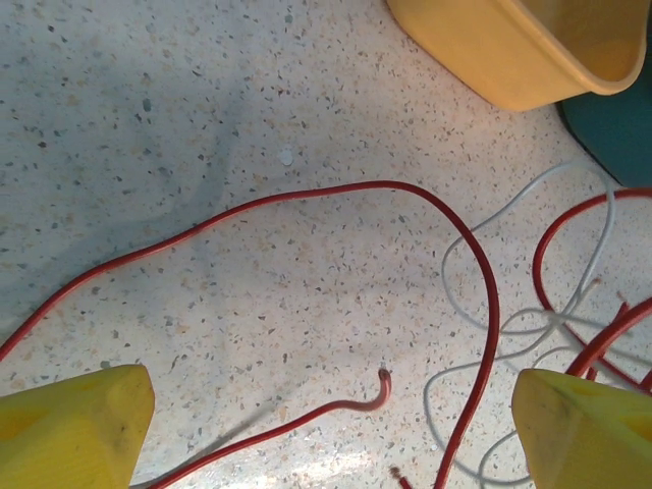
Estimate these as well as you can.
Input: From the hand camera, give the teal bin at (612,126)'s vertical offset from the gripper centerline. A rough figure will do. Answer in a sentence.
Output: In the wrist camera image, the vertical offset of the teal bin at (612,126) from the gripper's pointing line is 1 inch up.
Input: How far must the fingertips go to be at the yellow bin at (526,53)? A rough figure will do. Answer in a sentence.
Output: From the end effector fingertips to the yellow bin at (526,53) it is 8 inches.
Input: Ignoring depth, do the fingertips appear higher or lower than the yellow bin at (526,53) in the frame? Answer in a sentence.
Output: In the frame, the fingertips appear lower than the yellow bin at (526,53).
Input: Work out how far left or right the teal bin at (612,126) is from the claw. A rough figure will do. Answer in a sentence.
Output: The left/right gap between the gripper fingers and the teal bin at (612,126) measures 7 inches to the right.
